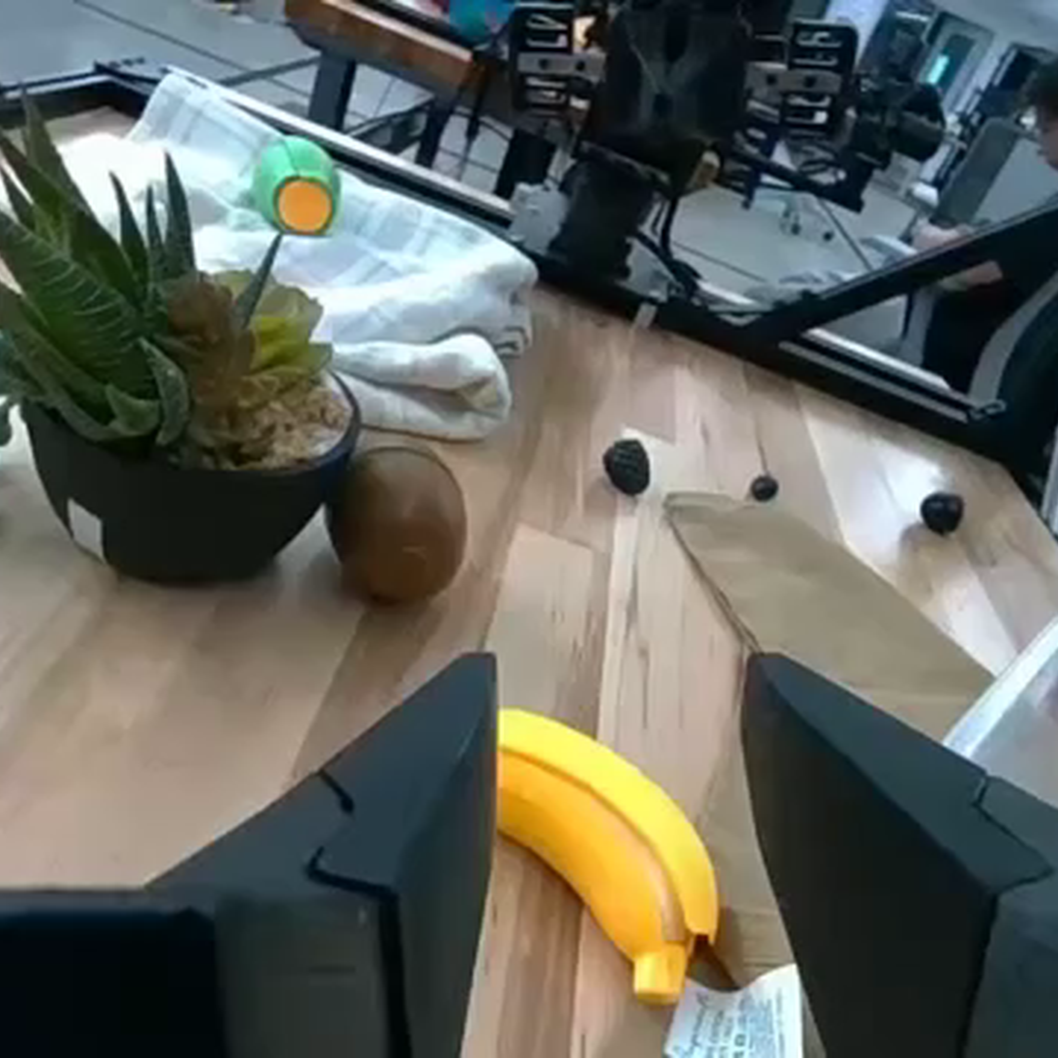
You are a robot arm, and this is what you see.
[request] Supposing the image were spun a quarter turn twice, would the brown kiwi lie to the right or left of the banana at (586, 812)?
[reply] right
[request] If this photo were flipped top-to-bottom, would the banana be to the left or right of the brown kiwi?
[reply] right
